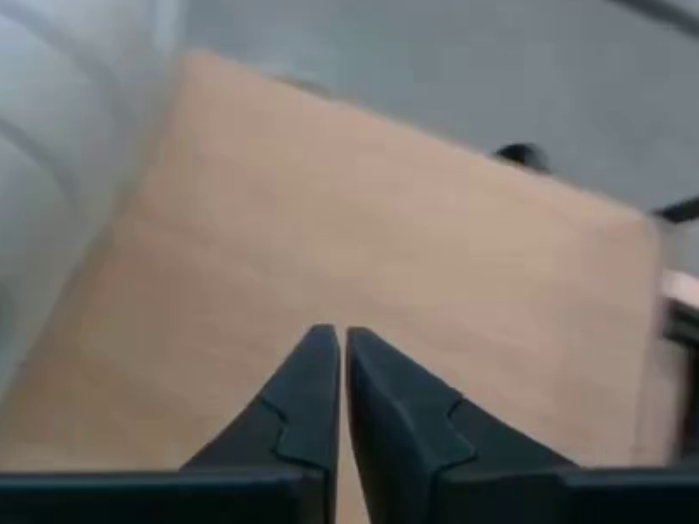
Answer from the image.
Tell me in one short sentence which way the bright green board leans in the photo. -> The board isn't bright green; it's a light tan, and its top edge slopes down to the right.
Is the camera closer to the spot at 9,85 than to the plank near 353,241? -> yes
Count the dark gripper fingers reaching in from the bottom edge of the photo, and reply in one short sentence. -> There are two dark gripper fingers.
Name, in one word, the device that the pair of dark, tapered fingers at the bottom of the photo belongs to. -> Gripper
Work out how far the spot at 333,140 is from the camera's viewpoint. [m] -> 0.18
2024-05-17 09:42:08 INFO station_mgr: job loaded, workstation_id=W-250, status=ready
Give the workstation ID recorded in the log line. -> W-250
